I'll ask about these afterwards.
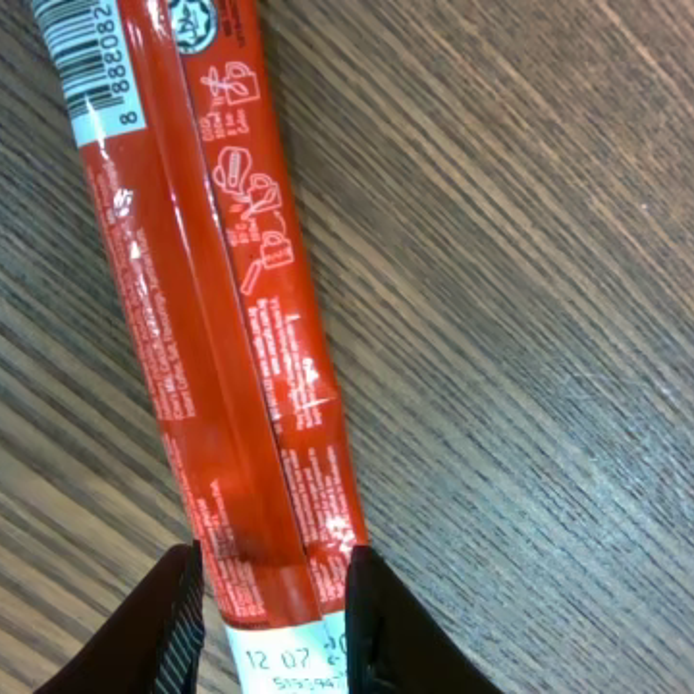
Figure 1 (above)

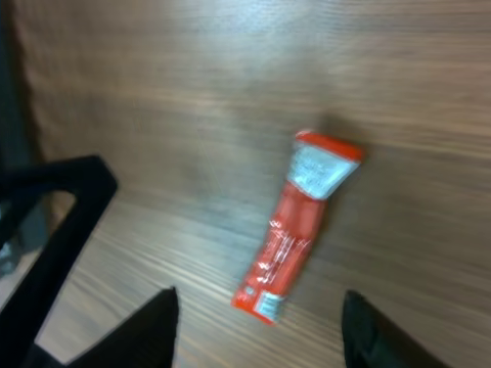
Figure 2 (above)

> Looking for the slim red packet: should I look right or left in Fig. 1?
left
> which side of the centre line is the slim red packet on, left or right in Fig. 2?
right
